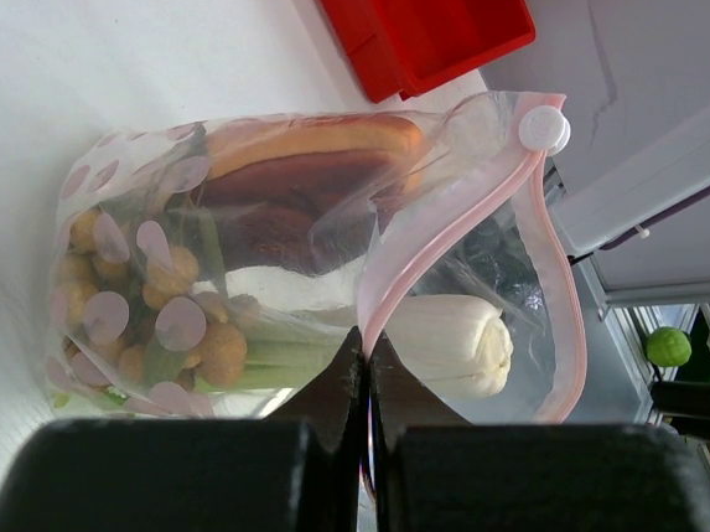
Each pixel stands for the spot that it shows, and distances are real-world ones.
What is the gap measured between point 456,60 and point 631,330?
592 millimetres

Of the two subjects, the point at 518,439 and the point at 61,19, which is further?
the point at 61,19

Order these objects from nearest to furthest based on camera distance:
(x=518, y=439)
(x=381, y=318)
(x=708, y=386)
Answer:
(x=518, y=439), (x=381, y=318), (x=708, y=386)

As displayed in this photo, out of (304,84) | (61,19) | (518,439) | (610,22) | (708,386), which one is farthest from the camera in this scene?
(708,386)

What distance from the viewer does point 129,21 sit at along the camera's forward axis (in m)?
0.398

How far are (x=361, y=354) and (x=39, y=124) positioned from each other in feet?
1.130

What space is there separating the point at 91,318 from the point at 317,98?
320 millimetres

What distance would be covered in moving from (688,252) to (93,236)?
78.5 centimetres

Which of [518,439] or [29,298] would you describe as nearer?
[518,439]

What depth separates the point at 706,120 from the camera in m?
0.367

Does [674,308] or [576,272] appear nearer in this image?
[576,272]

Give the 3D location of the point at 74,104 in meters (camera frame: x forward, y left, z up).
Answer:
(0.365, 0.207, 0.119)

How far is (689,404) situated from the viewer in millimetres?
857

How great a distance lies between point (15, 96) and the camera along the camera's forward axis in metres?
0.344

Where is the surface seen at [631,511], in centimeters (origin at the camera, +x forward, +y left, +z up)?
(2.9, -1.7, -1.6)

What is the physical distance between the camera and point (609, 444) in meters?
0.032

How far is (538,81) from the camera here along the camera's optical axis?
718 mm

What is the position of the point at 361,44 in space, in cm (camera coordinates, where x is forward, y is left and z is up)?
(51.7, -0.7, 23.5)

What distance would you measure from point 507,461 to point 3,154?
1.317ft

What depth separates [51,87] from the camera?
1.174ft

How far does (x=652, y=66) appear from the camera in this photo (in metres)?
0.616

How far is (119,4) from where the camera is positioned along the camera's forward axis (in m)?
0.395

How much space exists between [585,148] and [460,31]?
258mm
